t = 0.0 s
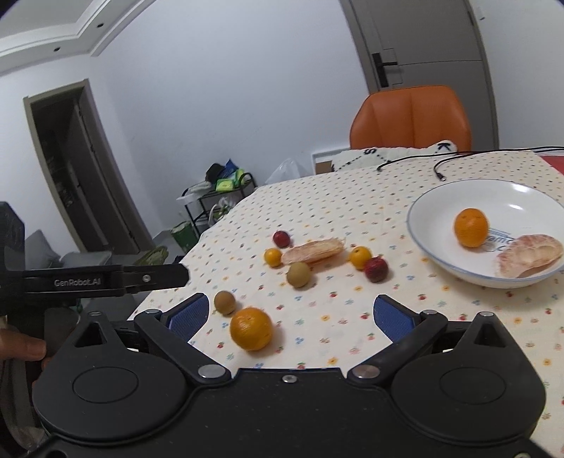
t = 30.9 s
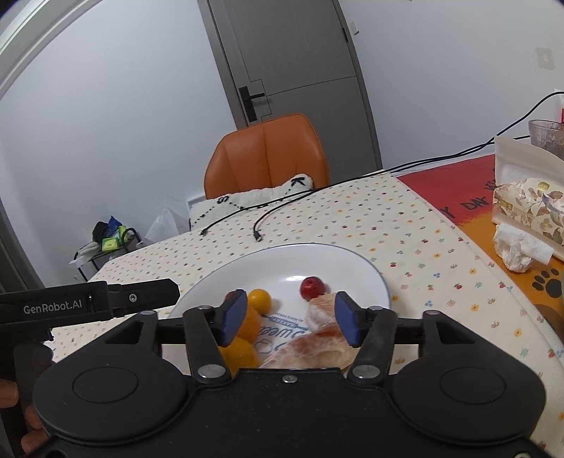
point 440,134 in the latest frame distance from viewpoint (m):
0.96
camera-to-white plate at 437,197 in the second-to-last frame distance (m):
0.30
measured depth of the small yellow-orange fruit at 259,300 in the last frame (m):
0.25
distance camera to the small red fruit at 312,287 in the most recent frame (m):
0.25
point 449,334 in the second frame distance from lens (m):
0.07
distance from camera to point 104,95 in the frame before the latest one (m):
2.02
